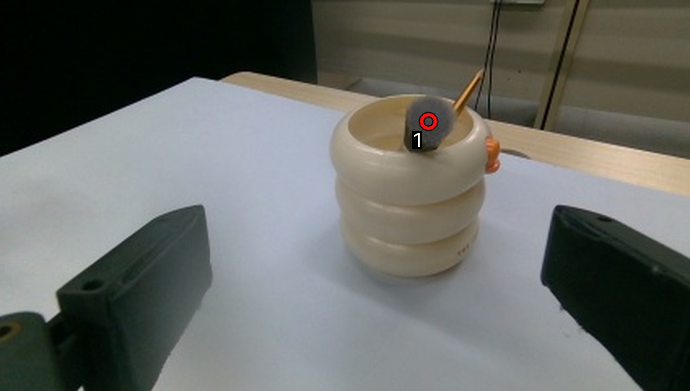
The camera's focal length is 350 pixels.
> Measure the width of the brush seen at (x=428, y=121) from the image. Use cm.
About 2.2 centimeters.
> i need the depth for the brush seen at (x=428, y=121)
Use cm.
About 17.2 centimeters.
